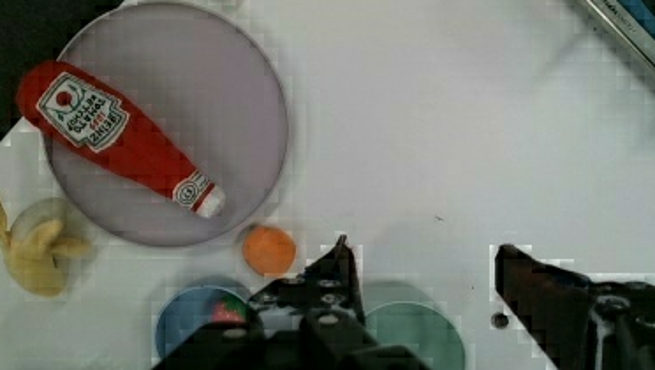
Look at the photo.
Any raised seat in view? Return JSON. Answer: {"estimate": false}
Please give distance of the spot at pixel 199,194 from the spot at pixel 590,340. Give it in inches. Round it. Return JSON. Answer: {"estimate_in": 17}
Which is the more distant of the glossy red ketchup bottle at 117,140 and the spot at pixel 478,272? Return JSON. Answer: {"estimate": "spot at pixel 478,272"}
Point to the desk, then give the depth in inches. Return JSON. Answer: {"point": [432, 140], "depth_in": 23}
